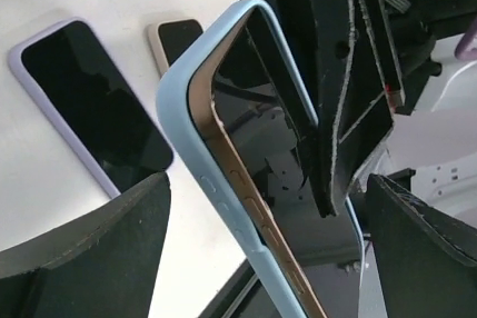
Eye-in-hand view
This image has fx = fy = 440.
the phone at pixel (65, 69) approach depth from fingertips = 17 centimetres
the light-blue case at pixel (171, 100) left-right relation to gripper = left
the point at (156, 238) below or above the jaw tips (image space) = below
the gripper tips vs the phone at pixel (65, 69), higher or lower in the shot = lower
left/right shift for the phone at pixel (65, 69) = left by 15 centimetres
